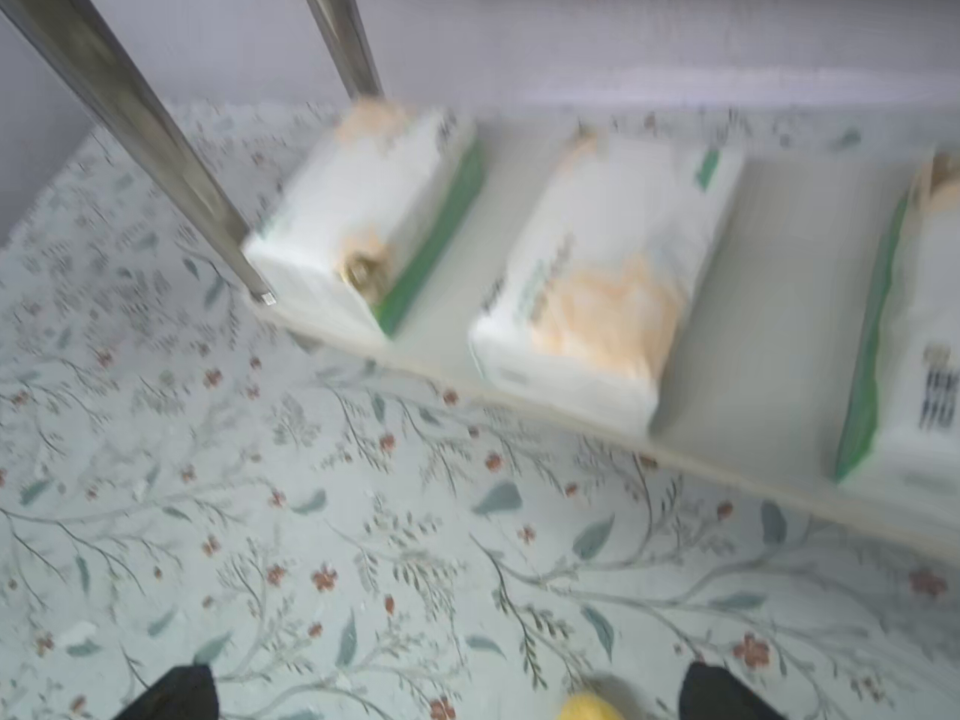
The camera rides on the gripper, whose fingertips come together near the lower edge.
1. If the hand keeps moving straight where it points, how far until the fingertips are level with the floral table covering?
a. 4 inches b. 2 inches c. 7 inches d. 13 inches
c
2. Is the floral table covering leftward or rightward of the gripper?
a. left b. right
a
